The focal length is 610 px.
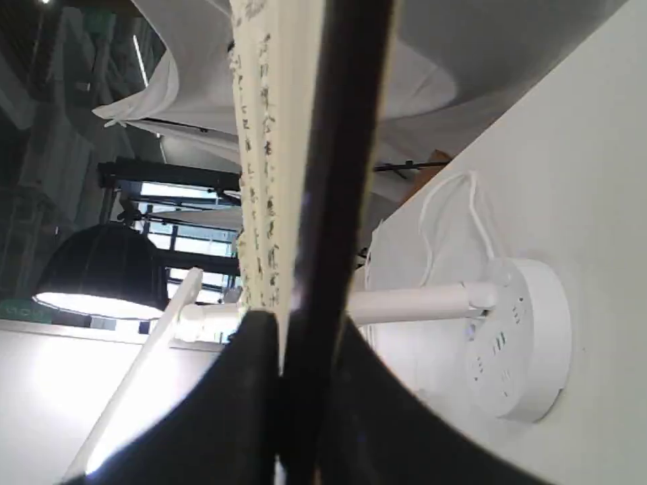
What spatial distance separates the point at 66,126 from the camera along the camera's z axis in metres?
5.58

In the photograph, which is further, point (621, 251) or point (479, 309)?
point (479, 309)

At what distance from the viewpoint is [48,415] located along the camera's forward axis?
3460 mm

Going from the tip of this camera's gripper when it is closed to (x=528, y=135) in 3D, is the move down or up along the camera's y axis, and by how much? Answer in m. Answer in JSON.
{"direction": "up", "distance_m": 0.131}

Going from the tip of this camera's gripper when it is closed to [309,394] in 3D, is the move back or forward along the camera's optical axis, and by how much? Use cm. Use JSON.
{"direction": "back", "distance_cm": 2.6}

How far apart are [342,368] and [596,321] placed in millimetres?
441

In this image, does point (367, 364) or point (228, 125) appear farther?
point (228, 125)

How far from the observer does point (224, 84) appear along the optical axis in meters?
2.26

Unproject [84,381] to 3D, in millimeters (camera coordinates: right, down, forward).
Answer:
(-1372, 797, 3533)

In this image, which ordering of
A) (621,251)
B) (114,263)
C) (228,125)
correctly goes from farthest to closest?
(114,263) > (228,125) > (621,251)

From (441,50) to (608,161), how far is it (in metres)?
1.47

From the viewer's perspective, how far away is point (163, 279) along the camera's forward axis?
3.56 metres

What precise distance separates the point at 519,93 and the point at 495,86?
9.1 centimetres

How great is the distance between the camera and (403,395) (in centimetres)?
8.6

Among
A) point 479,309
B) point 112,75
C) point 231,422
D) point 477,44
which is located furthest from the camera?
point 112,75

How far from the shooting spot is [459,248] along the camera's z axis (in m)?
0.76

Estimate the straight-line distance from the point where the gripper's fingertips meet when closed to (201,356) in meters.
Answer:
3.63

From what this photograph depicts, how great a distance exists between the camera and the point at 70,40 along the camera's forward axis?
18.337ft

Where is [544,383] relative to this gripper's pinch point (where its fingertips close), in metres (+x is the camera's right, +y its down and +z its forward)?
(0.183, 0.090, 0.392)

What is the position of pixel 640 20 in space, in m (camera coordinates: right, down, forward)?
(0.237, -0.167, 0.465)

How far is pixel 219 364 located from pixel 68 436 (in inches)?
148.89

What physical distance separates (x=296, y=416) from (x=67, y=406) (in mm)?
3789

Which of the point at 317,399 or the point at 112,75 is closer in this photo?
the point at 317,399

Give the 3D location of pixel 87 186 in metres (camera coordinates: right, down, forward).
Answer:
(-2.371, -0.557, 6.059)

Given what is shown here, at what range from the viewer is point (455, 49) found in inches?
72.81

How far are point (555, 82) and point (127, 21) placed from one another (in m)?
6.18

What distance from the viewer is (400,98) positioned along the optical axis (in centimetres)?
219.0
